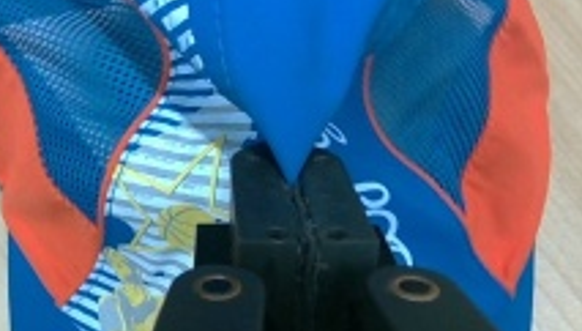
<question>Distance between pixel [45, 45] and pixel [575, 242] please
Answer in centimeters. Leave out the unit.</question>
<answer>19.3</answer>
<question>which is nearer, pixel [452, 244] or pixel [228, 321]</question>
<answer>pixel [228, 321]</answer>
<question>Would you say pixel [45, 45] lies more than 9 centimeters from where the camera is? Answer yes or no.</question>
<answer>Yes.</answer>
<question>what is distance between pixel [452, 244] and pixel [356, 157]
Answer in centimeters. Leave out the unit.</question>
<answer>3.2</answer>
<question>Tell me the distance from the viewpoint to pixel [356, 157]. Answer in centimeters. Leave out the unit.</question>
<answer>13.7</answer>
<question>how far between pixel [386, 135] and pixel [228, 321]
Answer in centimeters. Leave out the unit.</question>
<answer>8.6</answer>
